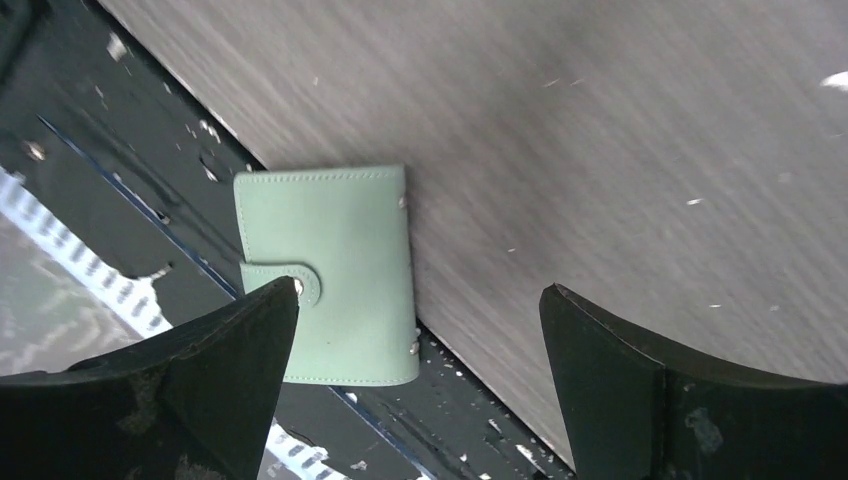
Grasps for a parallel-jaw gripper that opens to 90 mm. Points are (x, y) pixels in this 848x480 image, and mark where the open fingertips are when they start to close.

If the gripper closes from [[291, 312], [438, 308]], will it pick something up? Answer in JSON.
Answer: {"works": true}

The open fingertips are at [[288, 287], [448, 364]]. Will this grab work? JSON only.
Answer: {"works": true}

